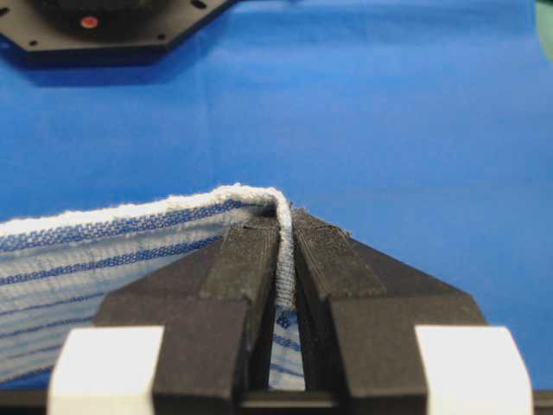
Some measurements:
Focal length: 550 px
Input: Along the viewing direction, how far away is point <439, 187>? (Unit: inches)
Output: Roughly 11.9 inches.
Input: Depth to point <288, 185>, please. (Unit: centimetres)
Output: Roughly 30.3 centimetres.
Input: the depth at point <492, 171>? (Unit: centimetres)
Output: Roughly 30.9 centimetres.
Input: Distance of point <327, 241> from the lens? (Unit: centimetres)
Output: Roughly 11.9 centimetres.
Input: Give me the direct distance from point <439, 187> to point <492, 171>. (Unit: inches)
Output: Roughly 1.3 inches.
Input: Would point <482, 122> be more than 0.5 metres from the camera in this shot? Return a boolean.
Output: False
